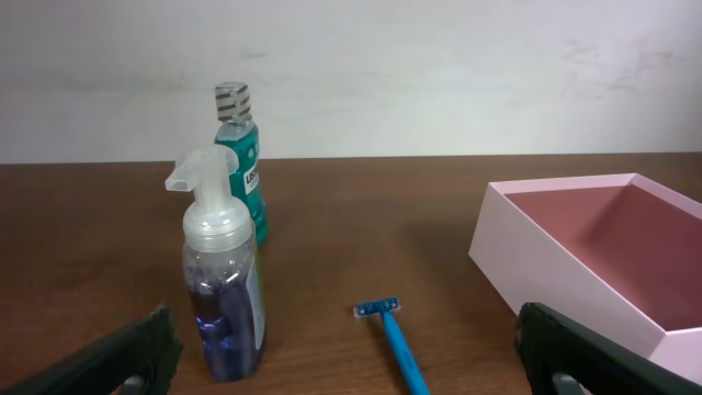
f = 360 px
Question: Would a block dropped immediately to the image-left of the razor located at (395, 342) crowd the space between the razor located at (395, 342) and the pump bottle located at (225, 288)?
Answer: yes

Question: Quick one, camera's view: which side of the pump bottle located at (225, 288) is closer to the gripper, right or left?
Answer: right

